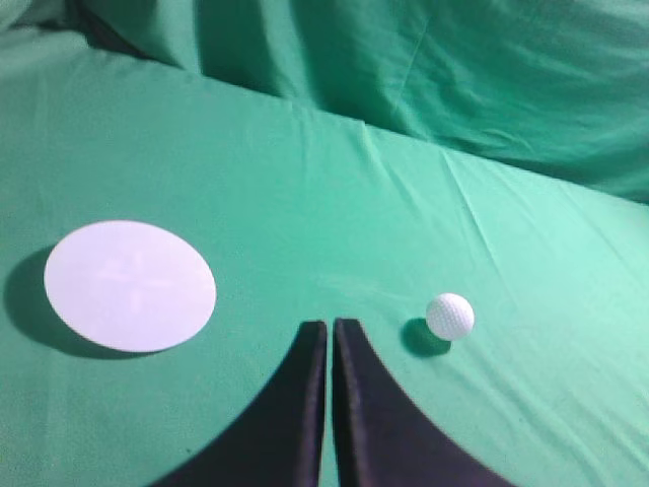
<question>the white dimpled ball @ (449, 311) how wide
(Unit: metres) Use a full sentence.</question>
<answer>A grasp on the white dimpled ball @ (449, 311) requires a jaw opening of about 0.04 m.</answer>
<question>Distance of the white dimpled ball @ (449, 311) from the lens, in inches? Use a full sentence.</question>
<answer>The range from the camera to the white dimpled ball @ (449, 311) is 16 in.</answer>
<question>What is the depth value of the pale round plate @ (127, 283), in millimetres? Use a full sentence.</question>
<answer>Seen from the camera, the pale round plate @ (127, 283) lies at a depth of 361 mm.</answer>
